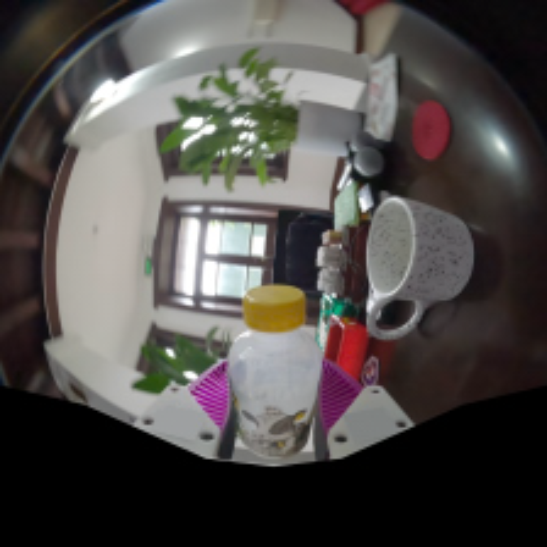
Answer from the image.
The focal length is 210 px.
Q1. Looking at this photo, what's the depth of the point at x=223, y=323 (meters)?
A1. 3.297 meters or so.

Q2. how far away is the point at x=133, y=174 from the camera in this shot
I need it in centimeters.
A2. About 255.7 centimeters.

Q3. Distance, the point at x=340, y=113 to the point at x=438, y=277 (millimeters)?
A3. Straight line: 442 millimeters.

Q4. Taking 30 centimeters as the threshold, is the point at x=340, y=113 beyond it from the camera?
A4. Yes

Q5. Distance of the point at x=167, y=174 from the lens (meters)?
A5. Its depth is about 3.097 meters.

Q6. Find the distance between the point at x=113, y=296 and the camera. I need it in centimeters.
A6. About 251.7 centimeters from the camera.

